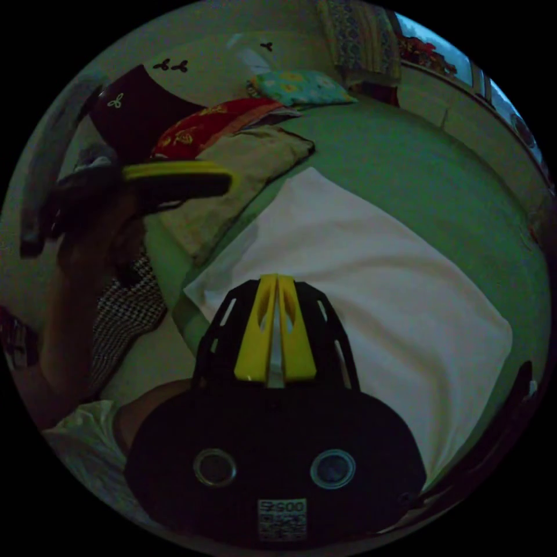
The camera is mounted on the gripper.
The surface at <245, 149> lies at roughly 41.5 cm from the camera.
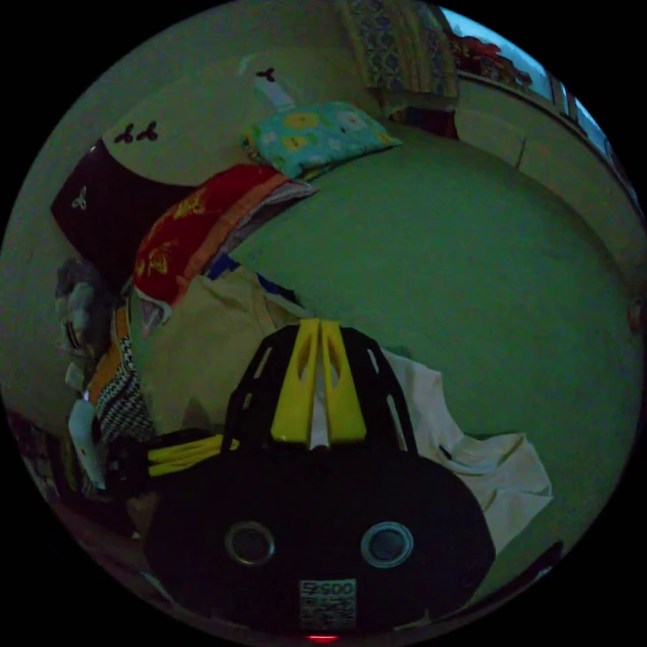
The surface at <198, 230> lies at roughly 55.6 cm from the camera.
